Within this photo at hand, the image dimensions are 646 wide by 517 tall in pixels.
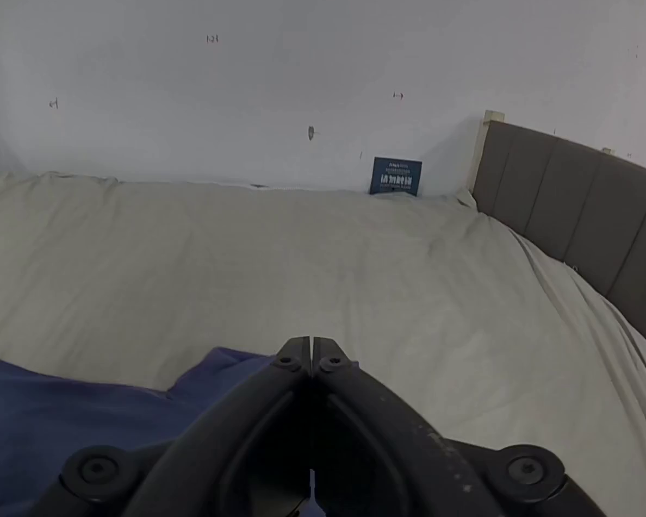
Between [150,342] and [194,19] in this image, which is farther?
[194,19]

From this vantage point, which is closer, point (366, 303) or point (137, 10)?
point (366, 303)

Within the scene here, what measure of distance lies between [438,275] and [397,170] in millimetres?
567

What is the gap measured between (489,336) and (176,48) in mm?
1087

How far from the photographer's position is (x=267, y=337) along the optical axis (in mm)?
403

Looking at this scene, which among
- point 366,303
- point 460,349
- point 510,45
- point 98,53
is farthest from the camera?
point 510,45

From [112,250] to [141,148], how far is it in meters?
0.55

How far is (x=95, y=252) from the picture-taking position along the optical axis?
49.1 cm

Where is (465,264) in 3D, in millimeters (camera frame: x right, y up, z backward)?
(296, -20, -606)

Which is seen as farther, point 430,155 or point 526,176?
point 430,155

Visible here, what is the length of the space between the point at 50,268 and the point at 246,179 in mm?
679

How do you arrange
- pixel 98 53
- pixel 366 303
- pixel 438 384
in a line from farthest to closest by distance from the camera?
1. pixel 98 53
2. pixel 366 303
3. pixel 438 384

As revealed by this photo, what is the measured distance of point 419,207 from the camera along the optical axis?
0.90 m

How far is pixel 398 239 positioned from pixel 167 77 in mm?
850

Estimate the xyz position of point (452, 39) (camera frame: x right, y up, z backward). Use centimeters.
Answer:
(44.3, 70.9, -79.2)

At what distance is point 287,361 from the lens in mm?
99

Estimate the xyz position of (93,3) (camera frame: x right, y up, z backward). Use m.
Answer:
(-0.788, 0.815, -0.589)

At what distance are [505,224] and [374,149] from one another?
1.587 feet

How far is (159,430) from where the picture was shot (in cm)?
26.4

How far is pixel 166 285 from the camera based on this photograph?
46.2cm

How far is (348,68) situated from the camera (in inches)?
32.62

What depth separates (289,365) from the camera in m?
0.09

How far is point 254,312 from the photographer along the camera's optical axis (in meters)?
0.44
